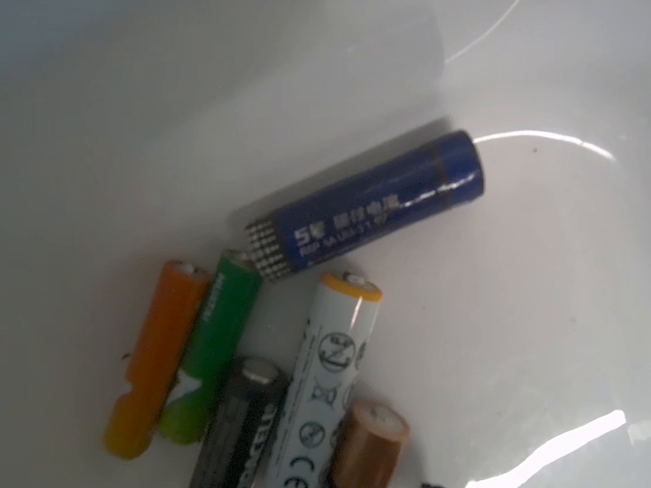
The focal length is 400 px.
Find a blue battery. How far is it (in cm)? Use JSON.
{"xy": [371, 202], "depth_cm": 7.8}
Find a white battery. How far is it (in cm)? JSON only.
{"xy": [327, 382], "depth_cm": 8.3}
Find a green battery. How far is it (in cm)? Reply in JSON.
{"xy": [217, 344], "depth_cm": 8.6}
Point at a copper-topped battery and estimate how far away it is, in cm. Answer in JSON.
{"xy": [362, 460], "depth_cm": 8.4}
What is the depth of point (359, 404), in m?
0.09
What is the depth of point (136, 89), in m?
0.08
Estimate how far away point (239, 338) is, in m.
0.09
